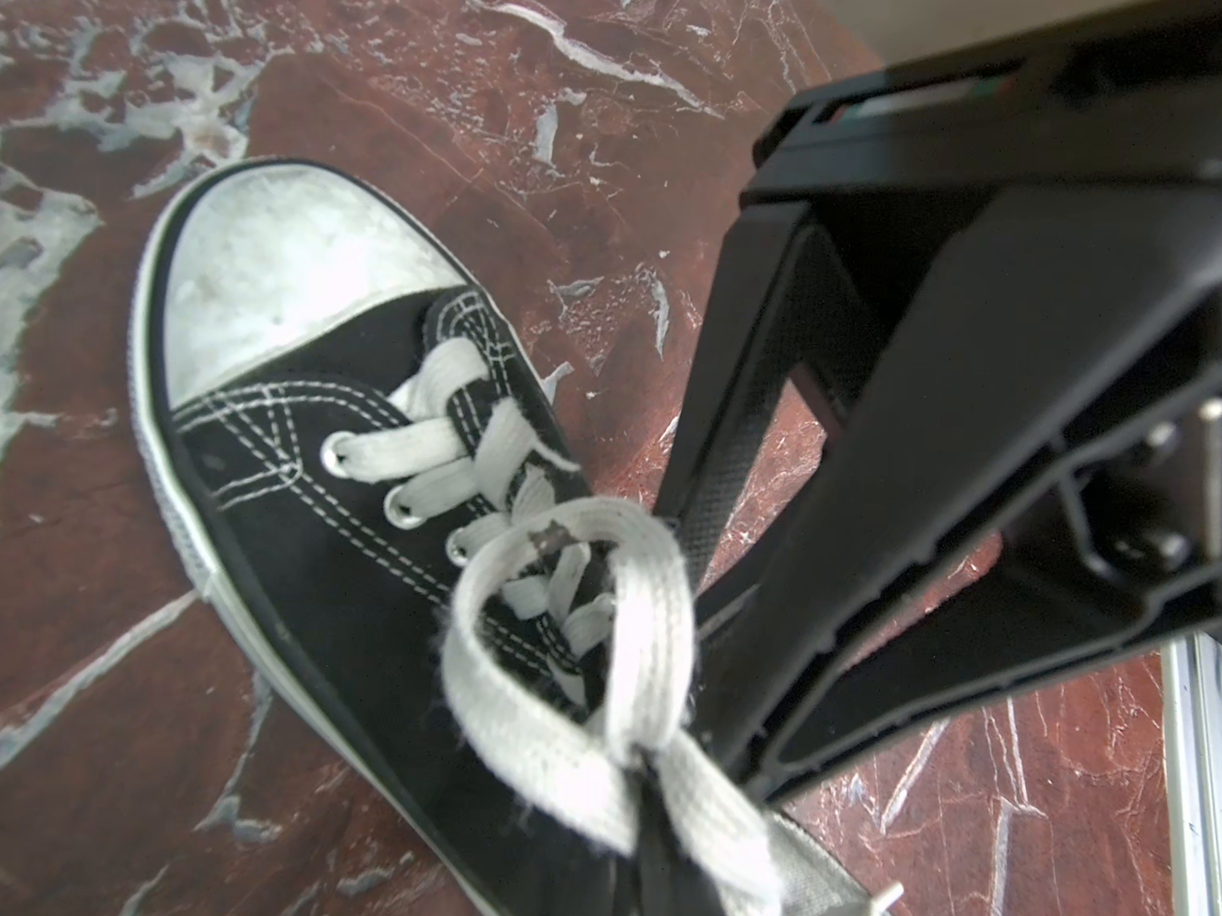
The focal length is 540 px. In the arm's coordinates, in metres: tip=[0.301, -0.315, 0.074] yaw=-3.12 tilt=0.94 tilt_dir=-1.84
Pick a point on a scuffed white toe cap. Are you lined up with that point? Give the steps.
Scuffed white toe cap: at (294, 249)
Where the gripper would land, going straight down: (630, 772)
Gap right in the image ≈ -0.076 m
Gap up in the image ≈ 0.102 m
Image right, in the arm's axes = (cos(yaw), sin(yaw)) = (cos(-3.12), sin(-3.12)) = (-1.000, -0.022)
Image up, in the arm's axes = (-sin(yaw), cos(yaw)) = (0.022, -1.000)
Move = gap right × image right + gap up × image up = -0.076 × (-1.000, -0.022) + 0.102 × (0.022, -1.000) = (0.078, -0.100) m
New position = tip + move = (0.301, -0.315) + (0.078, -0.100) = (0.379, -0.415) m
Distance to move = √(0.078² + (-0.100)²) = 0.127 m
Lined up (within 0.02 m)? 0.127 ≥ 0.02, so no
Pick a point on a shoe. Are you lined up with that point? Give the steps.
Shoe: at (305, 349)
Where the gripper would land, going straight down: (630, 772)
Gap right in the image ≈ -0.069 m
Gap up in the image ≈ 0.079 m
Image right, in the arm's axes = (cos(yaw), sin(yaw)) = (cos(-3.12), sin(-3.12)) = (-1.000, -0.022)
Image up, in the arm's axes = (-sin(yaw), cos(yaw)) = (0.022, -1.000)
Move = gap right × image right + gap up × image up = -0.069 × (-1.000, -0.022) + 0.079 × (0.022, -1.000) = (0.071, -0.077) m
New position = tip + move = (0.301, -0.315) + (0.071, -0.077) = (0.372, -0.392) m
Distance to move = √(0.071² + (-0.077)²) = 0.105 m
Lined up (within 0.02 m)? 0.105 ≥ 0.02, so no
